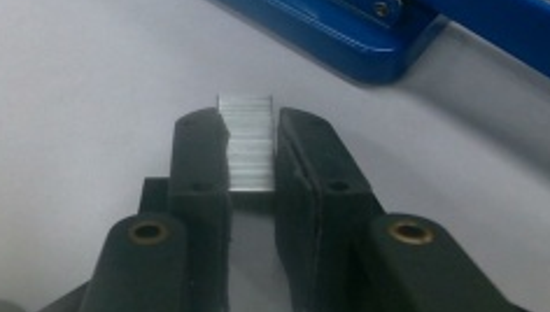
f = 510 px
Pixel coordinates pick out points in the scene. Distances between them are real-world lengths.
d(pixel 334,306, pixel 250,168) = 2.8 cm
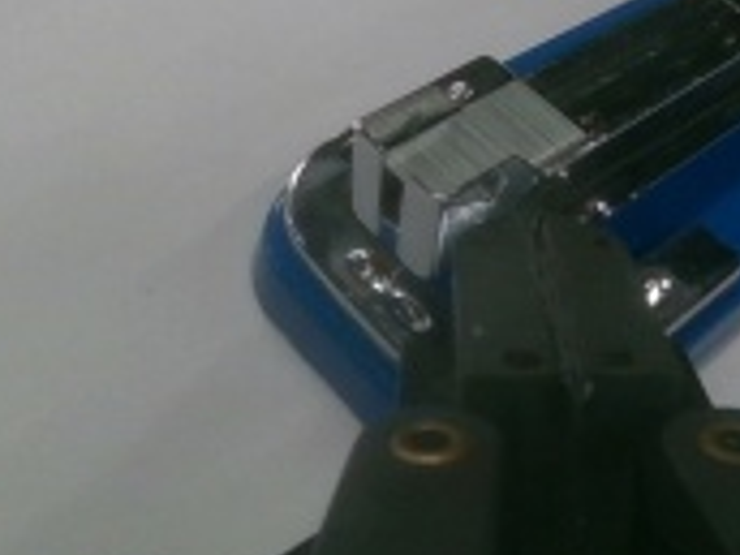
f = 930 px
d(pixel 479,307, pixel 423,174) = 1.5 cm
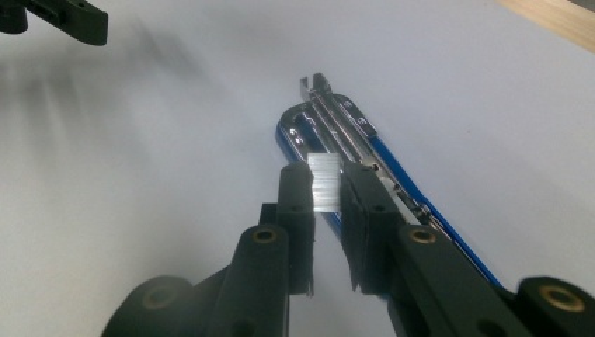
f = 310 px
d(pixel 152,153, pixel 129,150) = 1.8 cm
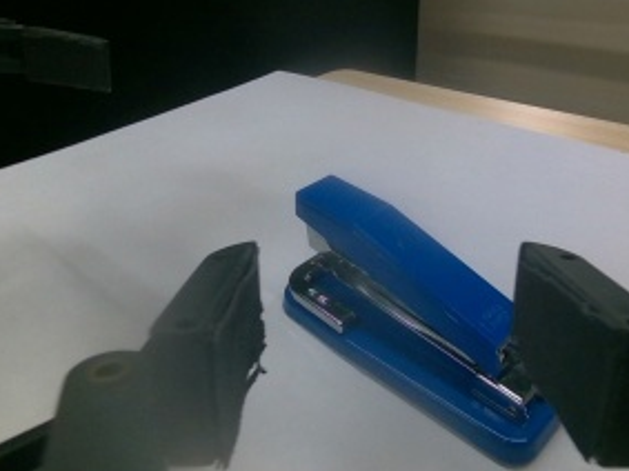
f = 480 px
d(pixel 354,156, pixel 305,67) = 71.4 cm
